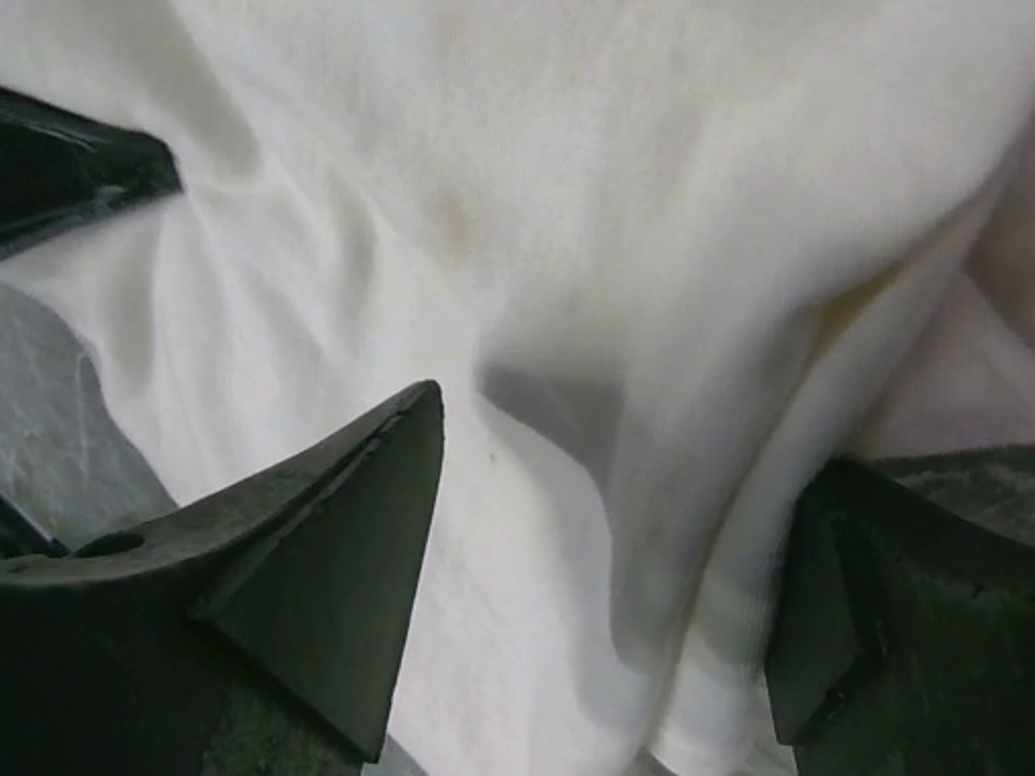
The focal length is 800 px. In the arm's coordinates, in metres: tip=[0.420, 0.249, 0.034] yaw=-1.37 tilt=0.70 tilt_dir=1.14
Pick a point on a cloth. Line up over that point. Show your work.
Cloth: at (626, 131)
Going straight down, the gripper lands at: (584, 400)
Error right in the image ≈ 0.012 m
Error up in the image ≈ 0.054 m
Image right, in the arm's axes = (cos(yaw), sin(yaw)) = (cos(-1.37), sin(-1.37)) = (0.199, -0.980)
Image up, in the arm's axes = (-sin(yaw), cos(yaw)) = (0.980, 0.199)
Move = error right × image right + error up × image up = 0.012 × (0.199, -0.980) + 0.054 × (0.980, 0.199) = (0.055, -0.001) m
Goal = tip + move = (0.420, 0.249) + (0.055, -0.001) = (0.475, 0.248) m
Length of the move = √(0.055² + (-0.001)²) = 0.055 m
Lined up already (within 0.02 m)? 0.055 ≥ 0.02, so no
